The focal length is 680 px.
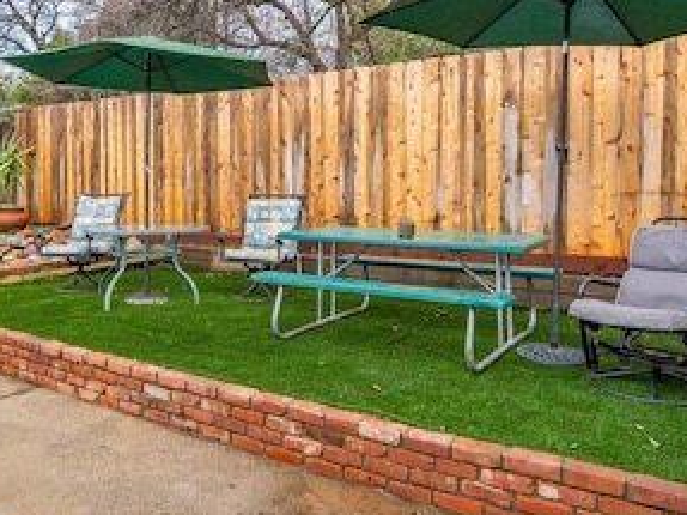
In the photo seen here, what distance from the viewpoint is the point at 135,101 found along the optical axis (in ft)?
24.8

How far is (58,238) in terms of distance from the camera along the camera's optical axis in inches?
298

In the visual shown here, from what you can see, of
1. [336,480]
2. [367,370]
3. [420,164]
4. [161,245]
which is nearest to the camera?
[336,480]

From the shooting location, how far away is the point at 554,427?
294 centimetres

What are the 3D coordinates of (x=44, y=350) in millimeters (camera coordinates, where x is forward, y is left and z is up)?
(4115, 1846, -562)

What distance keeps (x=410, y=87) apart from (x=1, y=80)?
982cm

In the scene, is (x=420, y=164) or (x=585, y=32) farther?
(x=420, y=164)

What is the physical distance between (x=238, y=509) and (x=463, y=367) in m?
1.54

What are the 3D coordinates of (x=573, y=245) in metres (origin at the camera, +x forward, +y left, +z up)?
(5.20, -1.67, 0.12)

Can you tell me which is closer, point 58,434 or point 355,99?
point 58,434

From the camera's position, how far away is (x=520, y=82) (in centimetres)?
522

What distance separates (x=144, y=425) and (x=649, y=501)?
7.67 feet

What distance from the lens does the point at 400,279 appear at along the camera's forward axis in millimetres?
5931

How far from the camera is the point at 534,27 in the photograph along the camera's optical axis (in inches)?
161

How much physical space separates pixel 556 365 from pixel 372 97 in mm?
2982

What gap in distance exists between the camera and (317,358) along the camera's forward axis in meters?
3.97

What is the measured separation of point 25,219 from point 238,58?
15.7ft

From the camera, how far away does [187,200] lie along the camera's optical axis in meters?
7.12

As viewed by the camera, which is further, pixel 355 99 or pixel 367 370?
pixel 355 99

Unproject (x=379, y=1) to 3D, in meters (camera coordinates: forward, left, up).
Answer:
(10.07, -0.54, 3.96)

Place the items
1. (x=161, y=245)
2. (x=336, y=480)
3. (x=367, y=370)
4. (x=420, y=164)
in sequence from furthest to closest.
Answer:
(x=161, y=245) > (x=420, y=164) > (x=367, y=370) > (x=336, y=480)

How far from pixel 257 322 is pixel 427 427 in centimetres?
220

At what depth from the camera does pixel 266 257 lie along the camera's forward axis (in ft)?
18.7
